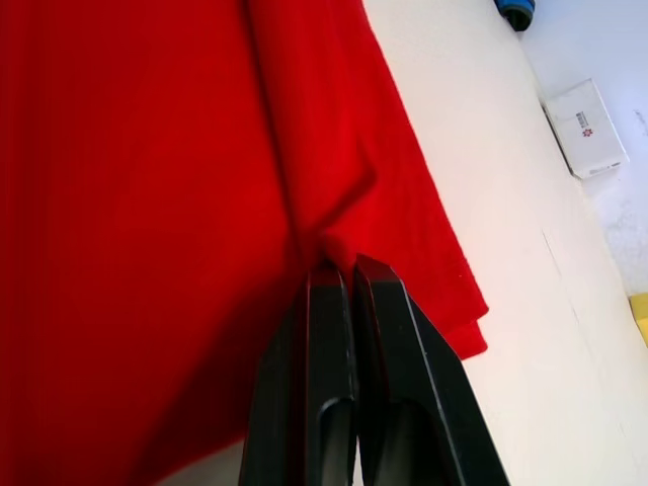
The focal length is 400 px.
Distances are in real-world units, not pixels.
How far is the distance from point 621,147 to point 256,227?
58.1cm

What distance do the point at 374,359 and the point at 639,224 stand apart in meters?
0.625

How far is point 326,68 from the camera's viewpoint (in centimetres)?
13.8

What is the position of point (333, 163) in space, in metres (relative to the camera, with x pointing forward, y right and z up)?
(0.120, 0.003, 0.023)

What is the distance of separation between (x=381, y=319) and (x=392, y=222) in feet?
0.212

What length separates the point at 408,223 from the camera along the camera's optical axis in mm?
131

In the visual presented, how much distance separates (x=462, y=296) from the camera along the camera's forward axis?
128mm

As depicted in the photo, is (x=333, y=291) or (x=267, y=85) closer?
(x=333, y=291)

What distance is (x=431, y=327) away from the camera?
6.8 cm

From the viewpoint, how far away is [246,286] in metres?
0.089

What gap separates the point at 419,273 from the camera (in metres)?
0.123

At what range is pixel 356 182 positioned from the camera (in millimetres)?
123

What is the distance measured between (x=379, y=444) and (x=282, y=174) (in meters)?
0.074

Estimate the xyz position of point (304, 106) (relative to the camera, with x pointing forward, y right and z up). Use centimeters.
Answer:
(12.3, -0.6, 4.1)

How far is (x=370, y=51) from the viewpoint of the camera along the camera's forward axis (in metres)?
0.163

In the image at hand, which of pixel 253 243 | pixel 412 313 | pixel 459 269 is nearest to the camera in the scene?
pixel 412 313

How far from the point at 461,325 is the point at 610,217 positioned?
20.95 inches

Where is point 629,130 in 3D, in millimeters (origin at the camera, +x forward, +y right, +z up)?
(558, 436, 156)

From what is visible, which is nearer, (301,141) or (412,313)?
(412,313)

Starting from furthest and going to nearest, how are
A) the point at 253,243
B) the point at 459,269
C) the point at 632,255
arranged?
the point at 632,255 > the point at 459,269 > the point at 253,243

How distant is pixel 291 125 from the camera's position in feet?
0.385

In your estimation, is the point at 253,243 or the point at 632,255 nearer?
the point at 253,243

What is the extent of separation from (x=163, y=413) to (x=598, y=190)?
0.623 metres
